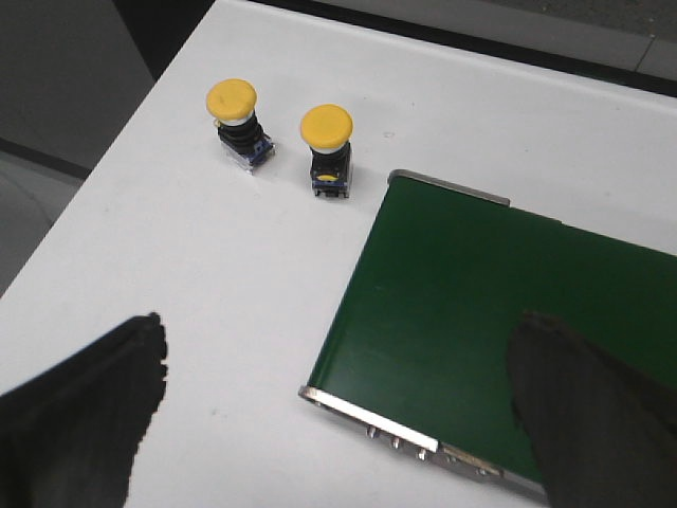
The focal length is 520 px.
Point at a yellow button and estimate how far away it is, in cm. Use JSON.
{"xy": [328, 122], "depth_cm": 37.0}
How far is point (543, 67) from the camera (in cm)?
47.9
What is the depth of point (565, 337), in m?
0.101
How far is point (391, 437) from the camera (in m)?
0.285
